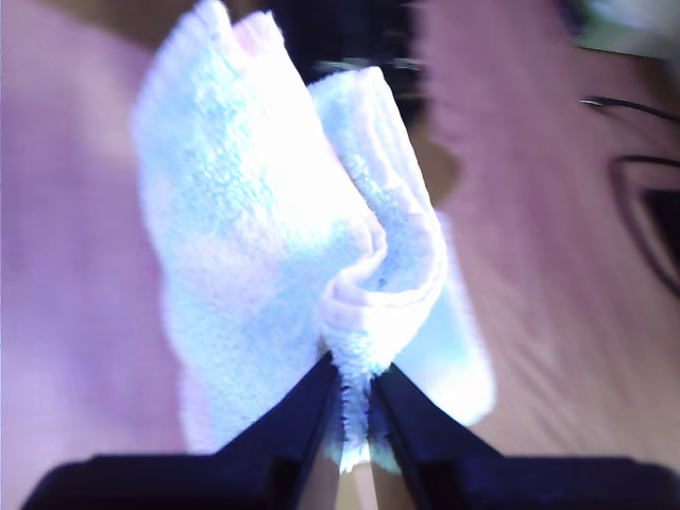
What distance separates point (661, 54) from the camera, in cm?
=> 48.4
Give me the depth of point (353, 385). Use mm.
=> 108
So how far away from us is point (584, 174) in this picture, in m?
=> 0.368
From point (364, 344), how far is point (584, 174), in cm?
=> 32.7
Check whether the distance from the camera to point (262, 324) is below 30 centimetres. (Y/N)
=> Y
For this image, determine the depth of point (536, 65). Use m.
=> 0.409
